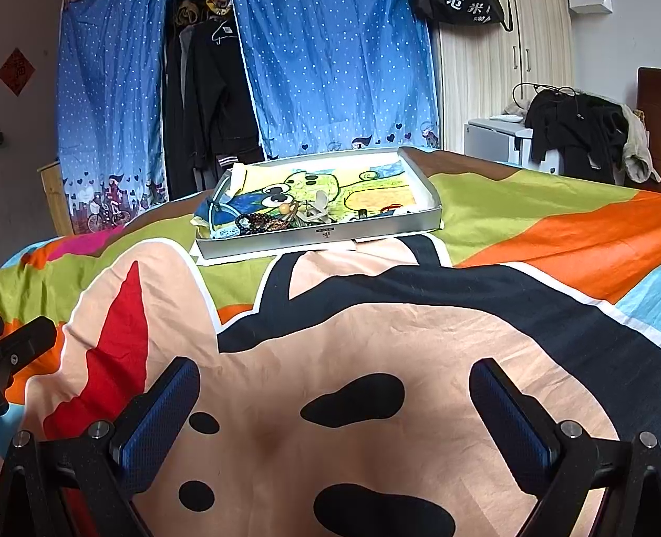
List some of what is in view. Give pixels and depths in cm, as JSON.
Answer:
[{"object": "jewelry", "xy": [282, 218], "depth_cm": 47.6}, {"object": "tray", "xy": [324, 235], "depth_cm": 42.9}]

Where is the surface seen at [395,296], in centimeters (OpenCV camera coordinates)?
(7.7, 3.3, 37.5)

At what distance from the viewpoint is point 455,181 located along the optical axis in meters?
0.522

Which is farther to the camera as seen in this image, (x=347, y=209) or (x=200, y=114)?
(x=200, y=114)

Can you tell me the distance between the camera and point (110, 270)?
444mm

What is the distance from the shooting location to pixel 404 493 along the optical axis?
0.617ft

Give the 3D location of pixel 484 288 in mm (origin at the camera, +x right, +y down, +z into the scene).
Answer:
(175, 22, 337)

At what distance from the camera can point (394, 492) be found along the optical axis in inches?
7.47

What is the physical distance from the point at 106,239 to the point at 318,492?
737 mm

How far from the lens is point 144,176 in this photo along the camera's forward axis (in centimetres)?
109.4

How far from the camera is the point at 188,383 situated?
9.6 centimetres

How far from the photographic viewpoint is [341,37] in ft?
3.043

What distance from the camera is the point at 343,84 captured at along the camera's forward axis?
1007 mm

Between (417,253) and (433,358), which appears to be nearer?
(433,358)

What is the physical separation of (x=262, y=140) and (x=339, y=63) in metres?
0.395

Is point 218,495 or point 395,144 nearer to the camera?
point 218,495

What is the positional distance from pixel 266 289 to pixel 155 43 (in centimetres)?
114.6

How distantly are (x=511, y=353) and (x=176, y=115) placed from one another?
127.0cm
